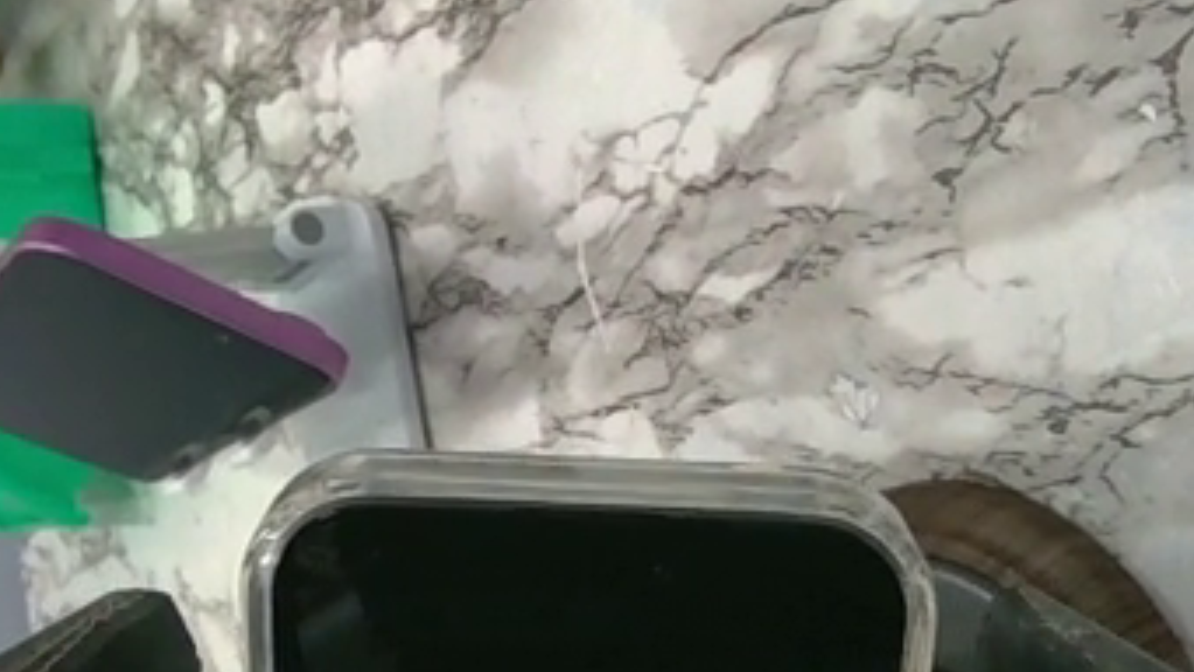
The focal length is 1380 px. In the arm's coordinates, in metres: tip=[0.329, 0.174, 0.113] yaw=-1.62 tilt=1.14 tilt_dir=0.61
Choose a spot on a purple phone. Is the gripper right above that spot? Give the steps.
Purple phone: at (96, 348)
Spot straight below the gripper: (576, 623)
Error right in the picture: about -0.193 m
Error up in the picture: about 0.033 m
Picture right, in the arm's axes = (cos(yaw), sin(yaw)) = (cos(-1.62), sin(-1.62)) = (-0.049, -0.999)
Picture up, in the arm's axes = (-sin(yaw), cos(yaw)) = (0.999, -0.049)
Move = error right * picture right + error up * picture up = -0.193 * (-0.049, -0.999) + 0.033 * (0.999, -0.049) = (0.042, 0.191) m
Target = tip + move = (0.329, 0.174) + (0.042, 0.191) = (0.371, 0.365) m
Distance to move = sqrt(0.042^2 + 0.191^2) = 0.196 m
Lined up (within 0.02 m)? 0.196 >= 0.02, so no
